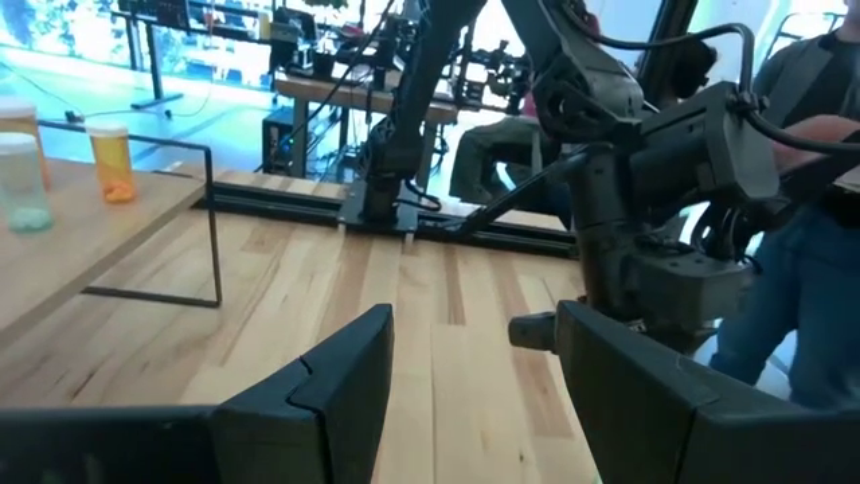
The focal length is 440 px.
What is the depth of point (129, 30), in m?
3.753
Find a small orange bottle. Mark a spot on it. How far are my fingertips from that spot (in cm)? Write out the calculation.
Where the fingertips would meet: at (474, 322), depth ≈ 11.0 cm
Small orange bottle: at (109, 133), depth ≈ 32.8 cm
Forward = object depth - fingertip depth = 32.8 - 11.0 = 21.8 cm
Right of the fingertips ≈ -25.7 cm
Down from the fingertips ≈ -10.5 cm
Distance = √(forward² + right² + down²) = √(21.8² + (-25.7)² + (-10.5)²) = 35.3 cm
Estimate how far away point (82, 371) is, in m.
0.376
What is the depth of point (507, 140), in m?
2.673
